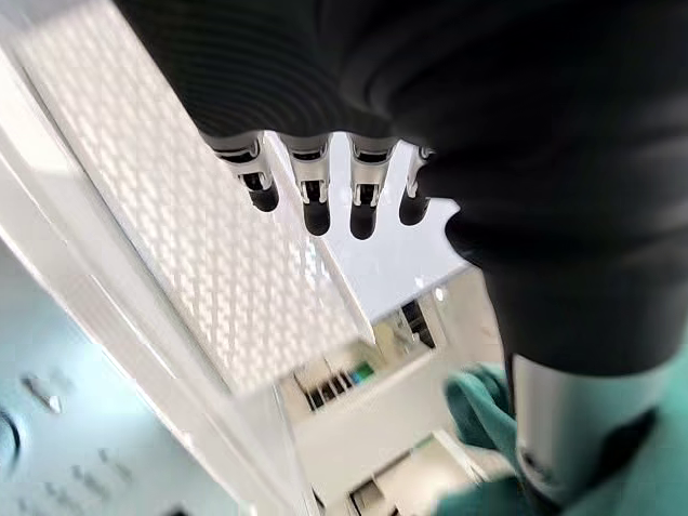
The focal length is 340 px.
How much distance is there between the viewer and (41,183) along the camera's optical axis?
0.615 ft

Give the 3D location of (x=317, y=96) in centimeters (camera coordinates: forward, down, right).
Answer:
(8.0, -3.7, -0.6)

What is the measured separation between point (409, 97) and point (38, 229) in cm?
19.1

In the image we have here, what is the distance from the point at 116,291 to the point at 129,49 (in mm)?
206

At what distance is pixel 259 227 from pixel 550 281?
26.8 centimetres

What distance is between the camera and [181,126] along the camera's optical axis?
291mm

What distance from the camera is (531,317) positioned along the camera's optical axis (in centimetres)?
8.8

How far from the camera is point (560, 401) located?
3.82 inches

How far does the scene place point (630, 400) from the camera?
0.291 feet

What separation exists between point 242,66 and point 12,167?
0.566 feet

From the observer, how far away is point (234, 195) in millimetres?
307

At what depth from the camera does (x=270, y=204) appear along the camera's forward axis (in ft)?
0.571

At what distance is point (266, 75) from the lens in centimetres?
7.5

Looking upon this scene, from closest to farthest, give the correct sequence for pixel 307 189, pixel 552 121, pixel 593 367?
pixel 552 121, pixel 593 367, pixel 307 189

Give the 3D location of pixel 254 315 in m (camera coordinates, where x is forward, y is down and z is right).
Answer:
(0.322, 0.055, -0.085)

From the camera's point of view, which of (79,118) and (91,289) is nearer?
(91,289)

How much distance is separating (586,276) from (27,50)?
14.96 inches

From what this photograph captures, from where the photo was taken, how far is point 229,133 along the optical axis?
96 mm

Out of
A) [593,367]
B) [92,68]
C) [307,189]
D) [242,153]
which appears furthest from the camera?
[92,68]

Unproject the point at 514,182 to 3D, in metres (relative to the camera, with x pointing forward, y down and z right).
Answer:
(0.064, -0.014, 0.032)

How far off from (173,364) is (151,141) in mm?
189

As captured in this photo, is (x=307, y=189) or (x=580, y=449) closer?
(x=580, y=449)

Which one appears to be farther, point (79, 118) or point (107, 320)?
point (79, 118)
